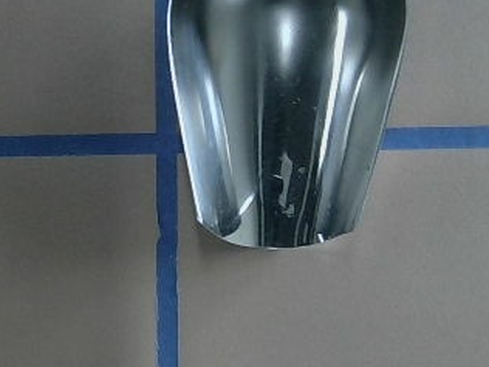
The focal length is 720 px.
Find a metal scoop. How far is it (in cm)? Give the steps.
Pixel: (287, 70)
Opposite edges: (167, 35), (404, 35)
Size in the image = 404 − 167 = 237 px
Physical size ≈ 9.6 cm
Distance from the camera = focal length × physical size / size in the image = 720 × 9.6 / 237 = 29.2 cm
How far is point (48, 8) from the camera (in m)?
0.344
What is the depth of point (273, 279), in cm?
33.4
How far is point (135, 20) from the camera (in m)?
0.341
